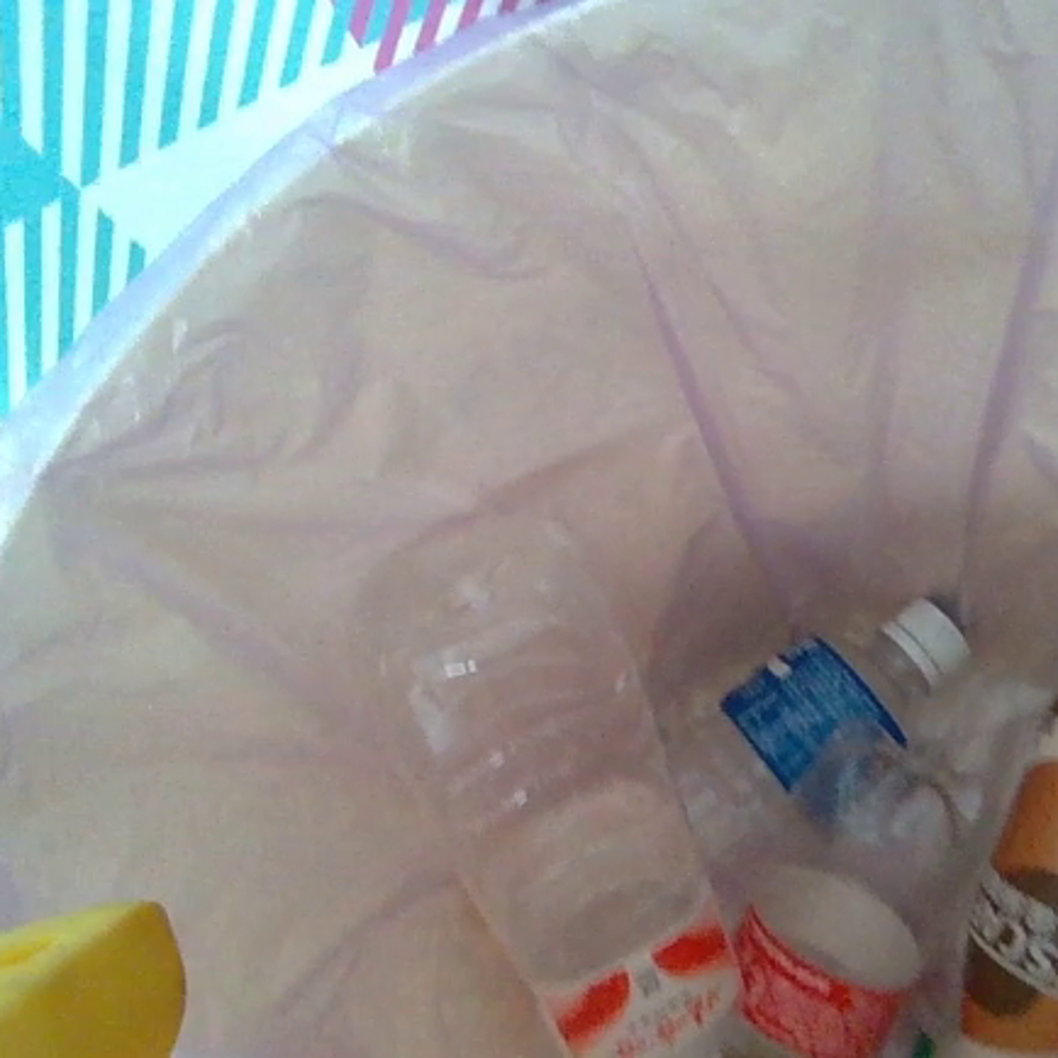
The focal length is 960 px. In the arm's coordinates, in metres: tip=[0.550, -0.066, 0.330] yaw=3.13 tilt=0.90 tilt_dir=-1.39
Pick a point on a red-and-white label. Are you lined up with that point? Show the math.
Red-and-white label: pixel (834, 1022)
Going straight down, the gripper lands at: (822, 992)
Gap right in the image ≈ 0.002 m
Gap up in the image ≈ -0.009 m
Image right, in the arm's axes = (cos(yaw), sin(yaw)) = (cos(3.13), sin(3.13)) = (-1.000, 0.012)
Image up, in the arm's axes = (-sin(yaw), cos(yaw)) = (-0.012, -1.000)
Move = gap right · image right + gap up · image up = 0.002 · (-1.000, 0.012) + (-0.009) · (-0.012, -1.000) = (-0.002, 0.009) m
Goal = tip + move = (0.550, -0.066) + (-0.002, 0.009) = (0.548, -0.057) m
Length of the move = √((-0.002)² + 0.009²) = 0.009 m
Lined up (within 0.02 m)? 0.009 < 0.02, so yes
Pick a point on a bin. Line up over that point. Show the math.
Bin: pixel (834, 305)
Going straight down, the gripper lands at: (822, 992)
Gap right in the image ≈ 0.024 m
Gap up in the image ≈ 0.135 m
Image right, in the arm's axes = (cos(yaw), sin(yaw)) = (cos(3.13), sin(3.13)) = (-1.000, 0.012)
Image up, in the arm's axes = (-sin(yaw), cos(yaw)) = (-0.012, -1.000)
Move = gap right · image right + gap up · image up = 0.024 · (-1.000, 0.012) + 0.135 · (-0.012, -1.000) = (-0.026, -0.135) m
Goal = tip + move = (0.550, -0.066) + (-0.026, -0.135) = (0.524, -0.201) m
Length of the move = √((-0.026)² + (-0.135)²) = 0.137 m
Lined up to begin with (within 0.02 m)? 0.137 ≥ 0.02, so no
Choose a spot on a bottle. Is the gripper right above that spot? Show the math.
Bottle: pixel (547, 781)
Going straight down, the gripper lands at: (822, 992)
Gap right in the image ≈ -0.059 m
Gap up in the image ≈ 0.049 m
Image right, in the arm's axes = (cos(yaw), sin(yaw)) = (cos(3.13), sin(3.13)) = (-1.000, 0.012)
Image up, in the arm's axes = (-sin(yaw), cos(yaw)) = (-0.012, -1.000)
Move = gap right · image right + gap up · image up = -0.059 · (-1.000, 0.012) + 0.049 · (-0.012, -1.000) = (0.058, -0.050) m
Goal = tip + move = (0.550, -0.066) + (0.058, -0.050) = (0.608, -0.116) m
Length of the move = √(0.058² + (-0.050)²) = 0.077 m
Lined up (within 0.02 m)? 0.077 ≥ 0.02, so no
